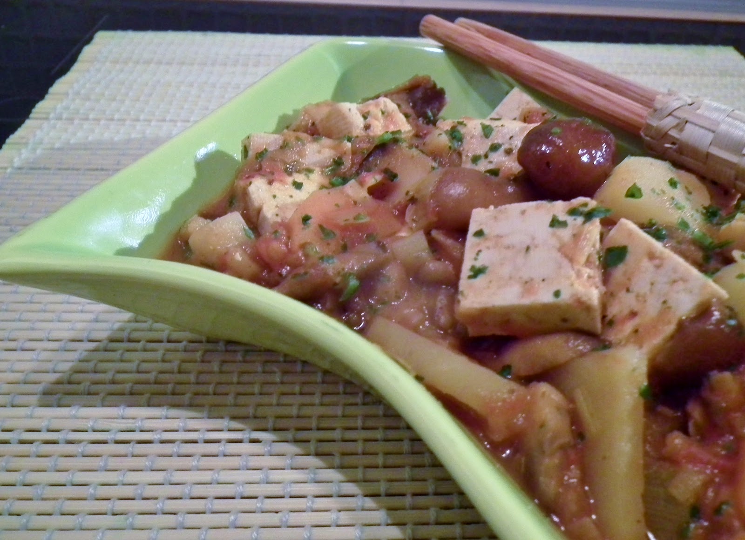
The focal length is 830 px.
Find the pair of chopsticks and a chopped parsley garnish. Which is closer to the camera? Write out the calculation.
Pair of chopsticks: pixel (547, 70), depth ≈ 25.9 cm
Chopped parsley garnish: pixel (588, 212), depth ≈ 18.0 cm
Depths: 18.0 < 25.9
Closer: chopped parsley garnish
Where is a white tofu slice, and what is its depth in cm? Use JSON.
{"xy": [531, 270], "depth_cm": 17.6}
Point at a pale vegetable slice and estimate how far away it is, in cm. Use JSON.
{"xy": [454, 376], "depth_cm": 16.9}
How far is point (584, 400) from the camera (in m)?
0.163
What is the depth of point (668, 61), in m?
0.362
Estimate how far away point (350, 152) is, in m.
0.233
